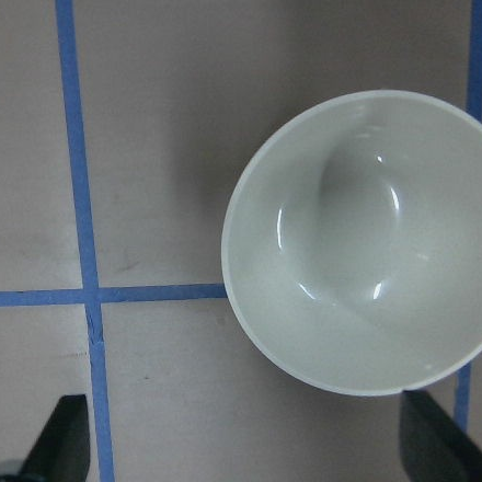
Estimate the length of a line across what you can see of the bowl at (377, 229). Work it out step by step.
Physical span ≈ 15.3 cm
Edge pixels: (376, 91), (376, 394)
Apparent span = 394 − 91 = 303 px
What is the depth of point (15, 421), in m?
0.34
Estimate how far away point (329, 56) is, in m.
0.29
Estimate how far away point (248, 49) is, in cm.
29.4
